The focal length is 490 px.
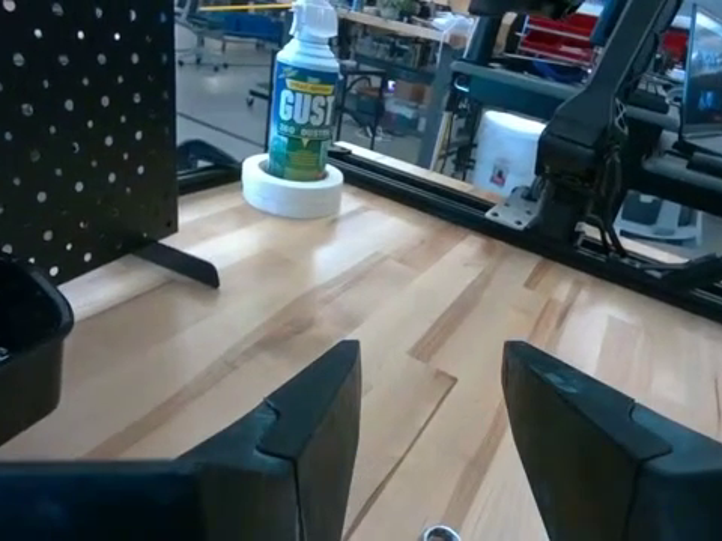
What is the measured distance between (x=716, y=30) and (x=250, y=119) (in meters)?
3.750

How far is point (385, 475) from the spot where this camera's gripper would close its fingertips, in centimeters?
18.3

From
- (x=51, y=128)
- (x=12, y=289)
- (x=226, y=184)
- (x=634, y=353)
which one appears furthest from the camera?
(x=226, y=184)

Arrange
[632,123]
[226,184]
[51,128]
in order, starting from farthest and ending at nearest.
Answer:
[632,123], [226,184], [51,128]

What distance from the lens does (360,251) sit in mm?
504

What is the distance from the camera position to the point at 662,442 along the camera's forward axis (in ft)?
0.195

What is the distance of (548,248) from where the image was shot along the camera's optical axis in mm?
569

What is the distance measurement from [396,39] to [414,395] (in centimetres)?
306.4

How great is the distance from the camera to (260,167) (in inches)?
22.32

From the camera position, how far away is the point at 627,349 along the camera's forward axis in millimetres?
425

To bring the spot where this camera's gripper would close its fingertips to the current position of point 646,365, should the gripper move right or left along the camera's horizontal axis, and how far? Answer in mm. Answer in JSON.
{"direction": "right", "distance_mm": 232}

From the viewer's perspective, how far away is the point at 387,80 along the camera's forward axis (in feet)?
10.252

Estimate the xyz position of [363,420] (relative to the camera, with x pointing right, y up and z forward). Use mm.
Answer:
(2, -92, 300)

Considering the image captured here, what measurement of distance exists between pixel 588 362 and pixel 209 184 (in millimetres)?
449

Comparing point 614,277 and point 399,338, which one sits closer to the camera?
point 399,338

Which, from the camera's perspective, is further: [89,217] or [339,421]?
[89,217]

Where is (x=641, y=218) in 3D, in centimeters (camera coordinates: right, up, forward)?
(164.0, 30.4, 274.4)

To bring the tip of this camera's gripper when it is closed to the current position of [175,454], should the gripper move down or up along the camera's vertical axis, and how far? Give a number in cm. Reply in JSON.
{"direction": "down", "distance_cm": 7.6}

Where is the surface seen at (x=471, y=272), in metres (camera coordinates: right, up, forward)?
(0.116, -0.002, 0.505)

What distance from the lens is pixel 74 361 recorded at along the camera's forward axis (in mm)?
305

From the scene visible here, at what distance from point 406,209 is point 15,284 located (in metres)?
0.478

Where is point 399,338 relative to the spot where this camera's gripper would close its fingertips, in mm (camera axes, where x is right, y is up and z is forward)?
(14, -33, 272)

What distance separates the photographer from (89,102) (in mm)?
311

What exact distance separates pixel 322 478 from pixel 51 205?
12.30 inches

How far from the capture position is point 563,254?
0.563 meters

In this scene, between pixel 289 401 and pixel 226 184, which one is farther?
pixel 226 184

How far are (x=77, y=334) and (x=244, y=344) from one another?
0.106 m
